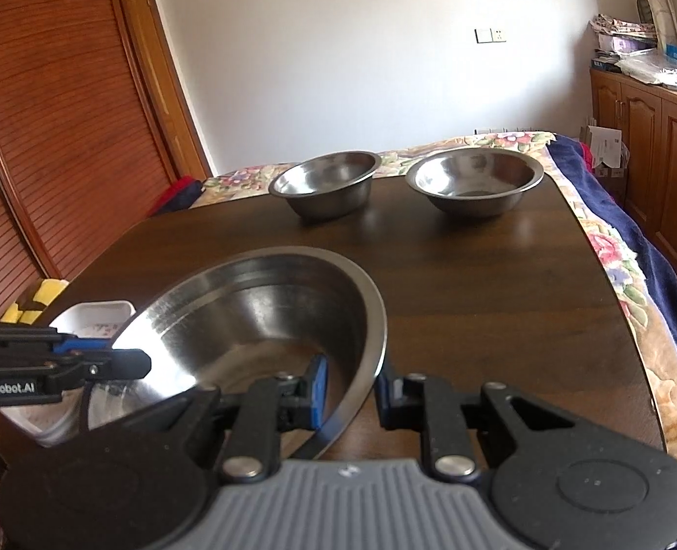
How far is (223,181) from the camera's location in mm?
1409

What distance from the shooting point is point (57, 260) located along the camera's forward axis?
831 millimetres

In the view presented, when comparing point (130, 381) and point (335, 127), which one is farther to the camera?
point (335, 127)

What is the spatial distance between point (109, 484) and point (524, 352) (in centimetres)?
19.9

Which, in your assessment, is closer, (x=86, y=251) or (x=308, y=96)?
(x=86, y=251)

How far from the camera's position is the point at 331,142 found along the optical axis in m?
2.098

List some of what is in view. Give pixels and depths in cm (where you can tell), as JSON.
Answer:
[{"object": "dark wooden table", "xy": [496, 287], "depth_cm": 23.0}, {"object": "slatted wooden door", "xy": [31, 127]}, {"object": "large steel bowl", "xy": [251, 326], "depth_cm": 19.2}]

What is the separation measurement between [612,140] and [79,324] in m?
2.051

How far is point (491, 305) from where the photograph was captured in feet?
0.717

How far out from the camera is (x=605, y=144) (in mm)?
1369

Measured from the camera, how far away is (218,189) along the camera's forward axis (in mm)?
1354

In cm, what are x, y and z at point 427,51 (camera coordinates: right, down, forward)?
(46.8, -121.5, 164.1)

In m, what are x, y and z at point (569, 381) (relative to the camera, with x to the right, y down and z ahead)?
(0.121, 0.056, 0.156)

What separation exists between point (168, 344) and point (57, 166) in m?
1.062

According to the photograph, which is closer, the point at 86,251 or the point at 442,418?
the point at 442,418

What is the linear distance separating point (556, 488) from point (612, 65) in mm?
2029

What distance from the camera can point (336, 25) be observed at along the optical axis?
5.434 feet

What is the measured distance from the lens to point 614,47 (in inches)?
43.01
